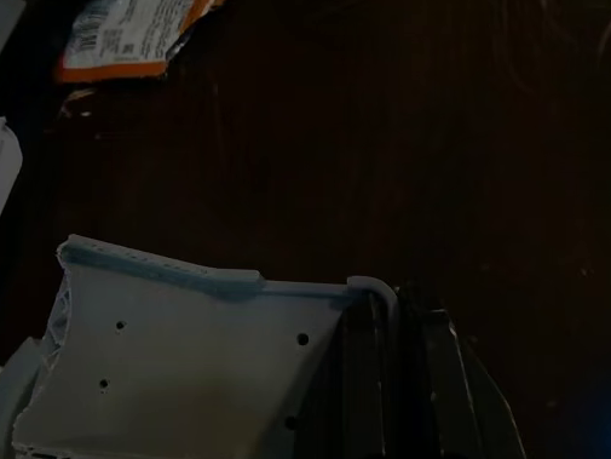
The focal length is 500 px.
Estimate the distance between the camera and the surface at (468, 383). Roughly is fine.
Answer: The depth of the surface at (468, 383) is 77 mm.
What's the camera depth reading for the surface at (363, 76)? Roughly is fine.
Answer: The surface at (363, 76) appears at a camera distance of 153 mm.
What's the camera depth reading for the surface at (387, 424)? Roughly is fine.
Answer: The camera is separated from the surface at (387, 424) by 71 mm.
what depth is the surface at (347, 296) at
Roughly is fine.
Answer: The image puts the surface at (347, 296) at a depth of 109 mm.
Find the depth of the surface at (69, 360). Roughly is fine.
Answer: The distance from the camera to the surface at (69, 360) is 115 mm.
